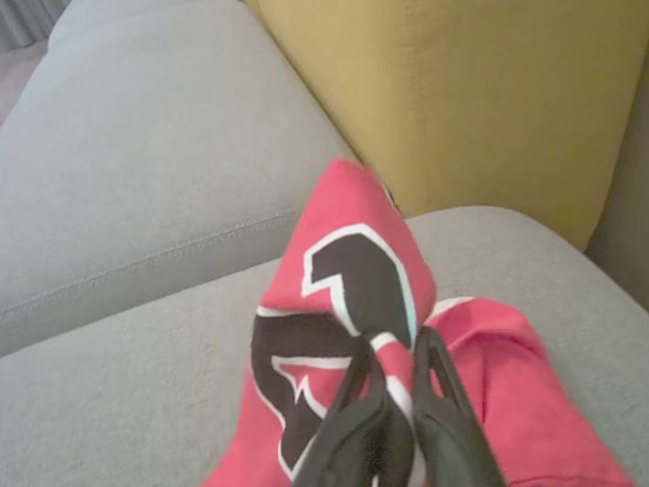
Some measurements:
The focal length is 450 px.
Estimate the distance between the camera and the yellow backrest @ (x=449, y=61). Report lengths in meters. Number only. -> 0.434
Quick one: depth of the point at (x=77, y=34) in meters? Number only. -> 1.351
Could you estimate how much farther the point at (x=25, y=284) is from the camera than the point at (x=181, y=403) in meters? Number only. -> 0.222
